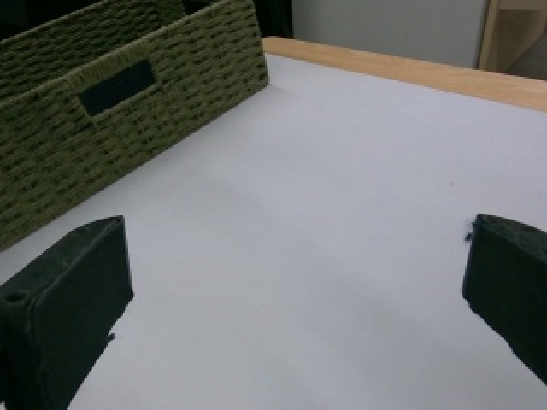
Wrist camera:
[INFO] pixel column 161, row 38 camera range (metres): 0.378
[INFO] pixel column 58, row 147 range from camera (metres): 0.352
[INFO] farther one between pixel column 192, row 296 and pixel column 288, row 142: pixel column 288, row 142
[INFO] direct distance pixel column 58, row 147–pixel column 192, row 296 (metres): 0.209
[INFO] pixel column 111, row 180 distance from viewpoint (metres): 0.400
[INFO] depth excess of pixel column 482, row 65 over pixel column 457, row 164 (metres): 1.046
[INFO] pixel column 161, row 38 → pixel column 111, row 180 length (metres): 0.159
